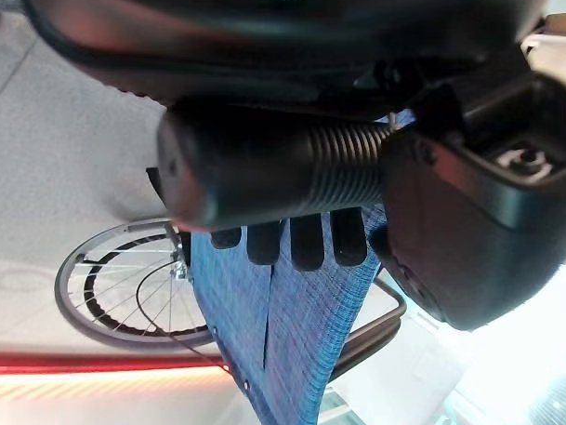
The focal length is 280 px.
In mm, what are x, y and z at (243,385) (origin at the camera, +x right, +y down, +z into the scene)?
(-58, 249, 406)

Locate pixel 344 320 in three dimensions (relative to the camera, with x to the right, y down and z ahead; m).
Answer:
(0.041, 0.072, 0.187)

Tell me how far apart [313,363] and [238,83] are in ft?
0.727

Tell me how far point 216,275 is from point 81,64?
404 millimetres

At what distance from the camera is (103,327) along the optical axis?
0.499 meters

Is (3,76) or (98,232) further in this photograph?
(98,232)

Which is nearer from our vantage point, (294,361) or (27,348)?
(294,361)

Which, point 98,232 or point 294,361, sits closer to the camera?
point 294,361

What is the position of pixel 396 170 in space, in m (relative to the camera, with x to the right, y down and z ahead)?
(0.027, -0.010, 0.067)

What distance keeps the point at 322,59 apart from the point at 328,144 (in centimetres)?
2.1

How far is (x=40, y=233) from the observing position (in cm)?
74.6

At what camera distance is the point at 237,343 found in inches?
15.48

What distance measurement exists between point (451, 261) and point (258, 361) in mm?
324

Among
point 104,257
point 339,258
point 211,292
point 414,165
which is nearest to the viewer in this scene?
point 414,165

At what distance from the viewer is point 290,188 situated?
0.207ft

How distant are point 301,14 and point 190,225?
44mm

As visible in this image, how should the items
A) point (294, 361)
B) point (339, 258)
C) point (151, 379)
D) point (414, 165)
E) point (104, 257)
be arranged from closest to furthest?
point (414, 165)
point (339, 258)
point (294, 361)
point (104, 257)
point (151, 379)

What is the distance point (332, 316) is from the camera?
0.630 feet

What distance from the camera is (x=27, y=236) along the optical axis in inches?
28.72

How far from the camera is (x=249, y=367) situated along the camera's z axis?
0.371 metres

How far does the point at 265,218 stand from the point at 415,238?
3.7 cm

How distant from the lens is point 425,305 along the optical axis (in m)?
0.080

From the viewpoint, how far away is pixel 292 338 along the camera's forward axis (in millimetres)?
248
